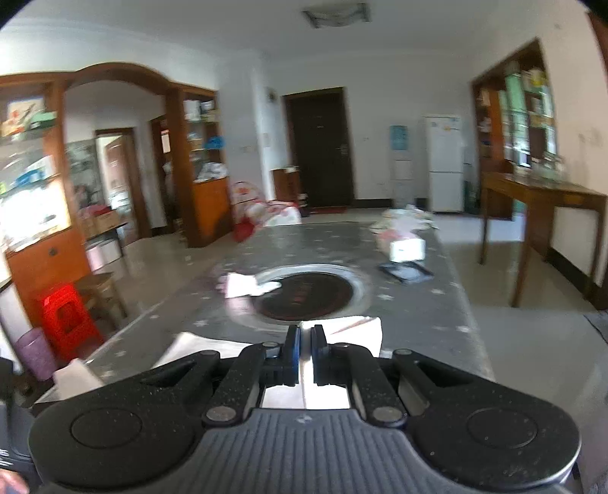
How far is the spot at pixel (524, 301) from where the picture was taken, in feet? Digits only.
4.9
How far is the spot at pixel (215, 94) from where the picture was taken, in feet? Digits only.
11.4
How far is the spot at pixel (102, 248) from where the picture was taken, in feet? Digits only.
10.7
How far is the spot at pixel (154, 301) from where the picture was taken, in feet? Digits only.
7.3
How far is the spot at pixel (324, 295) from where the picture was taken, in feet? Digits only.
2.0
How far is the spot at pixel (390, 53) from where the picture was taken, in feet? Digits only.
11.1
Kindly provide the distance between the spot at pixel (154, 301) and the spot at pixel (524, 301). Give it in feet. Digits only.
9.6
